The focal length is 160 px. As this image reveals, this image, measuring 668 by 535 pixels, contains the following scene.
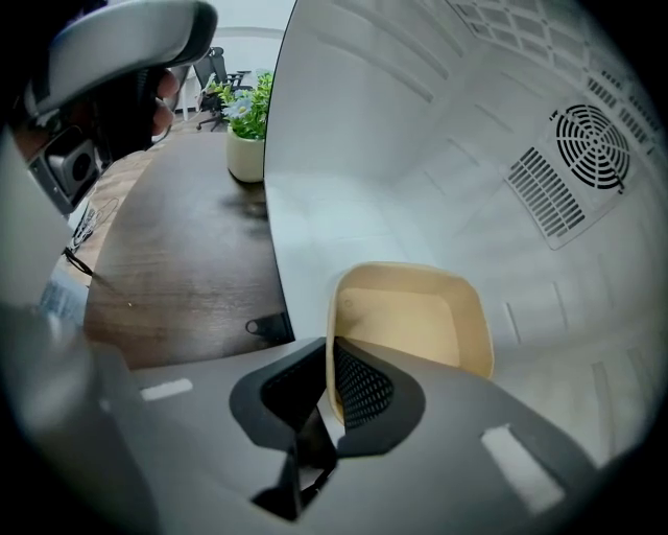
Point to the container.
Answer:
(418,313)

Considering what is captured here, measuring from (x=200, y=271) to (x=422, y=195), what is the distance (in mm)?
328

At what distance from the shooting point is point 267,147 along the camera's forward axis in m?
0.164

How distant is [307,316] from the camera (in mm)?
139

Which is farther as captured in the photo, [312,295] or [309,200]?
[309,200]

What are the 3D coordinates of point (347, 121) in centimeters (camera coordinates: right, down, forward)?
(1.6, -17.4, 15.5)

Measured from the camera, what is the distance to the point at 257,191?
9.82 inches

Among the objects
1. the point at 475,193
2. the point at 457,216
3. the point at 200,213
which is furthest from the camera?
the point at 200,213

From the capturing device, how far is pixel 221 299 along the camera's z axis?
0.162 metres

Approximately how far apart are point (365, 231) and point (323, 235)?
60 millimetres

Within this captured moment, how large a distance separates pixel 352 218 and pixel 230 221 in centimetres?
18.0

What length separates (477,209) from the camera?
0.485ft

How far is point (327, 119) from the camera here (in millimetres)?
148

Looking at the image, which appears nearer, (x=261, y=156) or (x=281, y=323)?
(x=281, y=323)

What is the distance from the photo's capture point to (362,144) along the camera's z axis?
18.7 cm

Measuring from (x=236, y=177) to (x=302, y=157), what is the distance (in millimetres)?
152

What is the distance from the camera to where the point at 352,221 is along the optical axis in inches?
8.04

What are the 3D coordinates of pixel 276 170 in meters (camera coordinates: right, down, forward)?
(-0.081, -0.130, 0.196)
